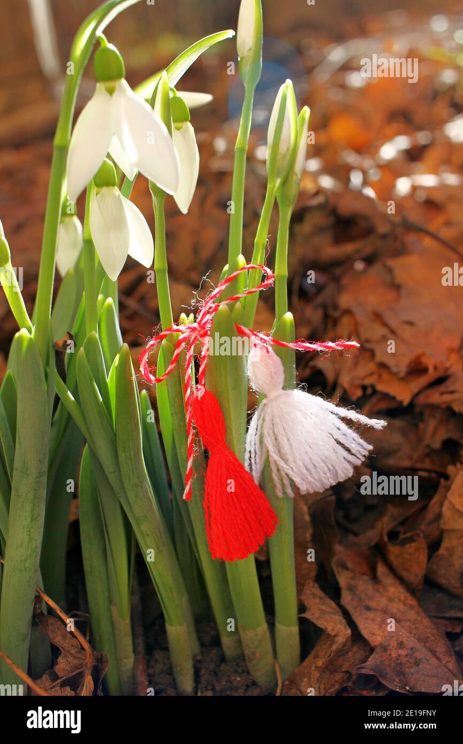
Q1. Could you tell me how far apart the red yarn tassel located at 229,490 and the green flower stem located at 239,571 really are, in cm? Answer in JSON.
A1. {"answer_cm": 2.2}

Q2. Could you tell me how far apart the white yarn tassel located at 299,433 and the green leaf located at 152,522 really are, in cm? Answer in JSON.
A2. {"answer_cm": 3.6}

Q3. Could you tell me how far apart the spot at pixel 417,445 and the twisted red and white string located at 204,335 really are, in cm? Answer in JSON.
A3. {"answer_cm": 9.8}

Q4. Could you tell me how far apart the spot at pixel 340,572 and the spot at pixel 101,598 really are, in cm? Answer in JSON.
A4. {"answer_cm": 5.8}

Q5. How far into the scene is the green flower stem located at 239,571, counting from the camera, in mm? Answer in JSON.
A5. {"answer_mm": 201}

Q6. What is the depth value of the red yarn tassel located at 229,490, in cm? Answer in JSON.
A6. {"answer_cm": 18.9}

